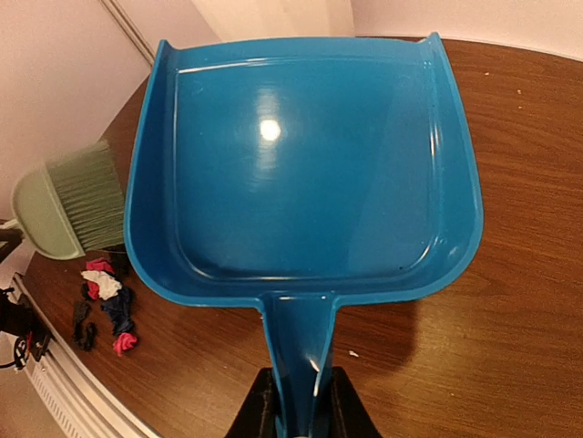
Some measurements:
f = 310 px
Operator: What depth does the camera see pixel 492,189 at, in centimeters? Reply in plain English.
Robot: Pixel 492,189 has a depth from the camera of 29.5 centimeters.
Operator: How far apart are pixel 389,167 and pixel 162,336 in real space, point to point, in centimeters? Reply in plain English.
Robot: A string stretched from pixel 389,167 to pixel 162,336 would measure 34.7 centimeters.
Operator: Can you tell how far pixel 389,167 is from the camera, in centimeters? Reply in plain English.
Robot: From where the picture was taken, pixel 389,167 is about 10.9 centimeters away.
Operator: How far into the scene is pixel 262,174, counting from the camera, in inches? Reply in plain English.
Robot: The estimated depth of pixel 262,174 from the camera is 4.4 inches.
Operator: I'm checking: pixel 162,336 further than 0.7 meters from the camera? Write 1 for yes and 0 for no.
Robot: 0
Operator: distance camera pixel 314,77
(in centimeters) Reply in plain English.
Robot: Along the camera's viewing axis, pixel 314,77 is 11.6 centimeters out.
